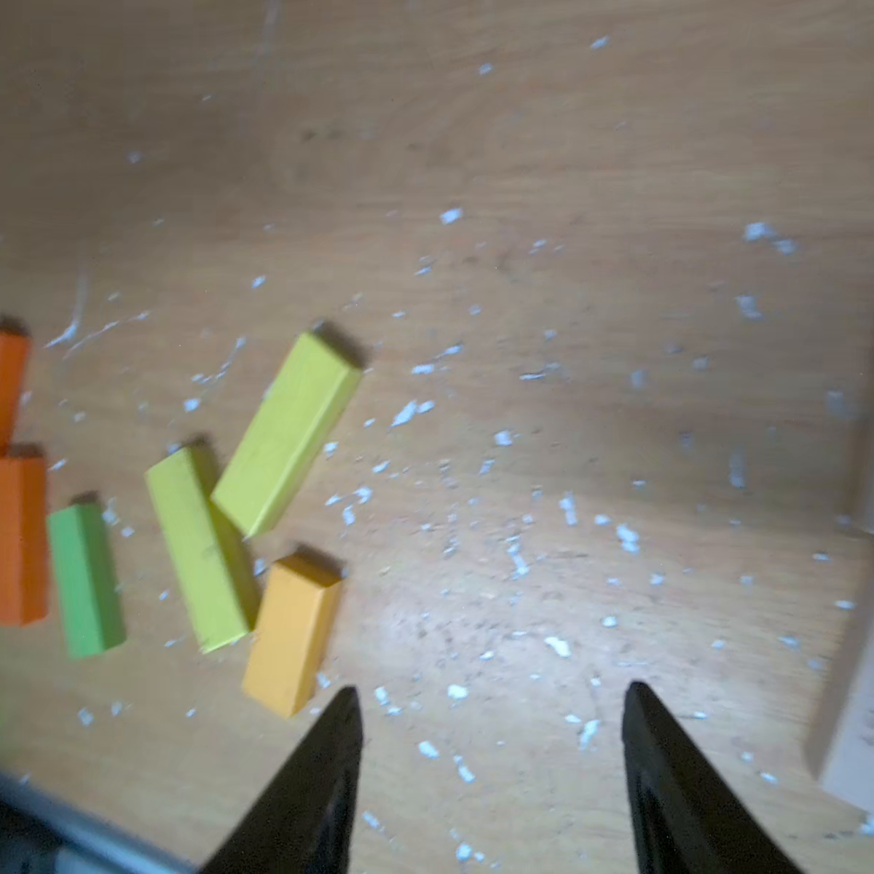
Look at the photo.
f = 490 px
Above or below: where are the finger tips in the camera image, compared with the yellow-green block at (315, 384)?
In the camera image, the finger tips are below the yellow-green block at (315, 384).

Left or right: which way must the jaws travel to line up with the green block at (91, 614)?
Left!

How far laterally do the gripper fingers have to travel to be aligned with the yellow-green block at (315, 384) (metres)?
I'd say 0.072m to the left.

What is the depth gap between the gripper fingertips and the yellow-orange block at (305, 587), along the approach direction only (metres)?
0.101m forward.

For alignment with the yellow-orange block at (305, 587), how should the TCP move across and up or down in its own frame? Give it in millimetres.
It's 76mm to the left and 64mm down in the gripper's frame.

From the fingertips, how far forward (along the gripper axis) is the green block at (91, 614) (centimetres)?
Estimated 12.6cm.

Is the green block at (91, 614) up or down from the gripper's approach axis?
For pointing at the green block at (91, 614), the required vertical shift in gripper coordinates is down.

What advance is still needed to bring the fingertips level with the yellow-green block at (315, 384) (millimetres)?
The yellow-green block at (315, 384): 136mm.

